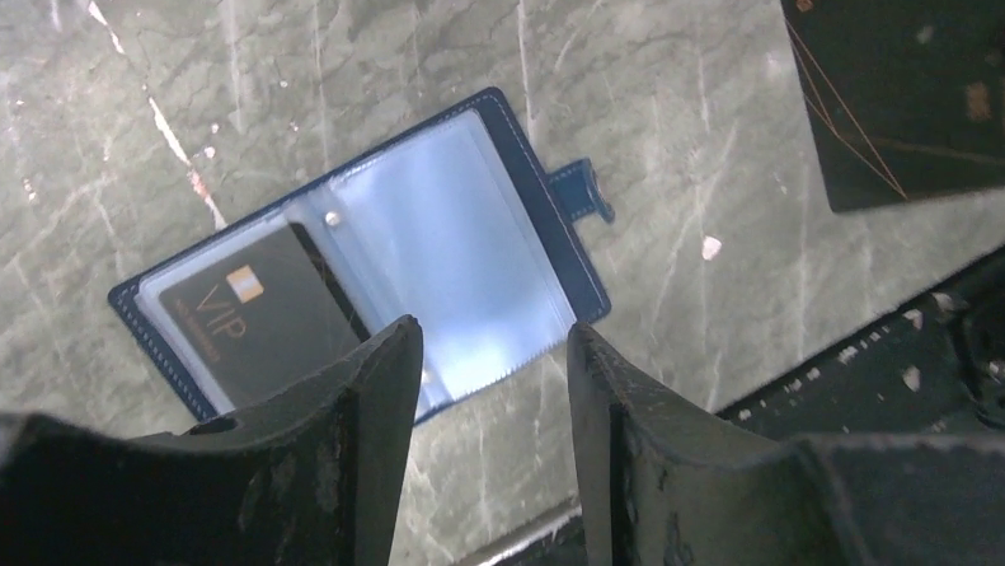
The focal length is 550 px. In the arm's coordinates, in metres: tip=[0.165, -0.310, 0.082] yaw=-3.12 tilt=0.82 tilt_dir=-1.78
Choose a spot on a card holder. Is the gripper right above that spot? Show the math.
Card holder: at (424, 234)
Spot straight below the gripper: (461, 295)
Offset right in the picture ≈ -0.014 m
Offset up in the picture ≈ 0.022 m
Picture right, in the arm's axes = (cos(yaw), sin(yaw)) = (cos(-3.12), sin(-3.12)) = (-1.000, -0.022)
Picture up, in the arm's axes = (-sin(yaw), cos(yaw)) = (0.022, -1.000)
Move = offset right × picture right + offset up × picture up = -0.014 × (-1.000, -0.022) + 0.022 × (0.022, -1.000) = (0.014, -0.022) m
Goal = tip + move = (0.165, -0.310) + (0.014, -0.022) = (0.179, -0.332) m
Distance to move = √(0.014² + (-0.022)²) = 0.026 m
Lined up (within 0.02 m)? 0.026 ≥ 0.02, so no
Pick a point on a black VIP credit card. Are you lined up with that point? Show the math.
Black VIP credit card: at (261, 310)
Spot straight below the gripper: (461, 295)
Offset right in the picture ≈ -0.071 m
Offset up in the picture ≈ -0.004 m
Picture right, in the arm's axes = (cos(yaw), sin(yaw)) = (cos(-3.12), sin(-3.12)) = (-1.000, -0.022)
Picture up, in the arm's axes = (-sin(yaw), cos(yaw)) = (0.022, -1.000)
Move = offset right × picture right + offset up × picture up = -0.071 × (-1.000, -0.022) + (-0.004) × (0.022, -1.000) = (0.071, 0.006) m
Goal = tip + move = (0.165, -0.310) + (0.071, 0.006) = (0.236, -0.304) m
Distance to move = √(0.071² + 0.006²) = 0.071 m
Lined up (within 0.02 m)? 0.071 ≥ 0.02, so no
